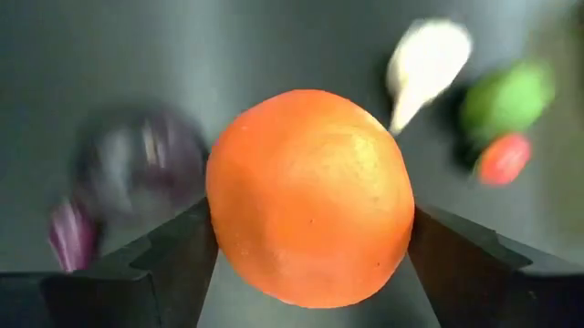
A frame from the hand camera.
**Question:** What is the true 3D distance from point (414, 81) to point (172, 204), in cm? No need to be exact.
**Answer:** 16

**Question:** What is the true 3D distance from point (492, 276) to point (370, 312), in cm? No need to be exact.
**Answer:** 18

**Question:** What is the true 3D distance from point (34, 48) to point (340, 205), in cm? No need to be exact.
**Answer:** 23

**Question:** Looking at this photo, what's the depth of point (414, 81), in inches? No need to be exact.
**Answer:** 7

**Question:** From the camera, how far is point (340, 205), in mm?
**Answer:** 76

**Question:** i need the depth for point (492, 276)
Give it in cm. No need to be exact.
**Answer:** 6

